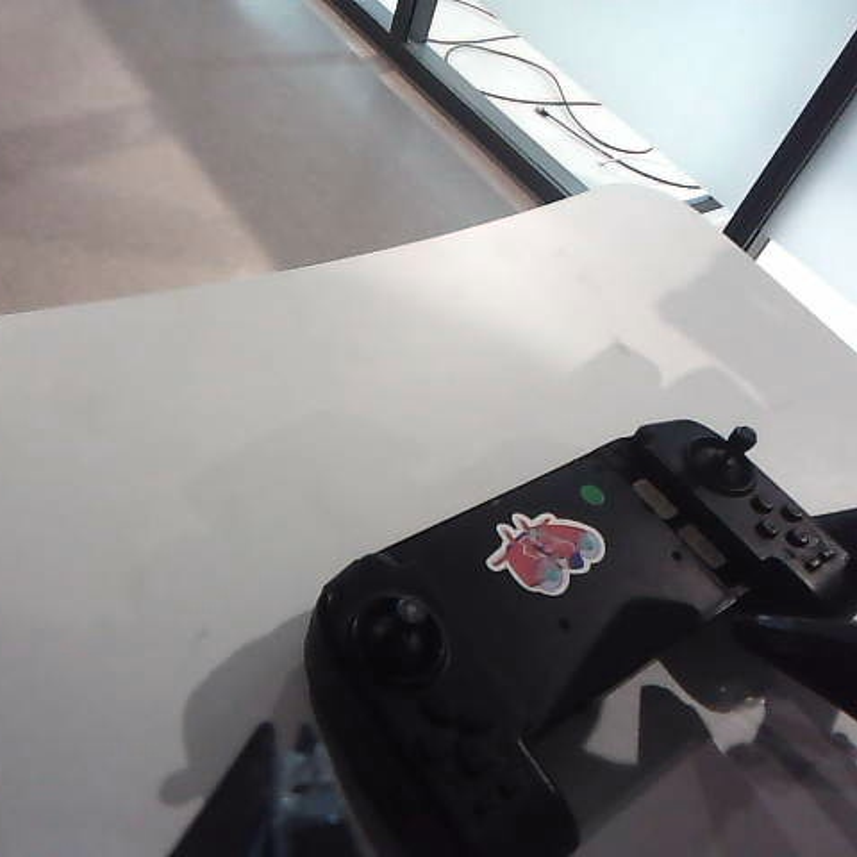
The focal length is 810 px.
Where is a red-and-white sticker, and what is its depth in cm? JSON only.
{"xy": [545, 549], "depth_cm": 32.7}
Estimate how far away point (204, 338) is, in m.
0.389
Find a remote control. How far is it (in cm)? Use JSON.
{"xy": [457, 641], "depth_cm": 27.8}
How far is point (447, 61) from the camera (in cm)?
208.0
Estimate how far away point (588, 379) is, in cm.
44.5
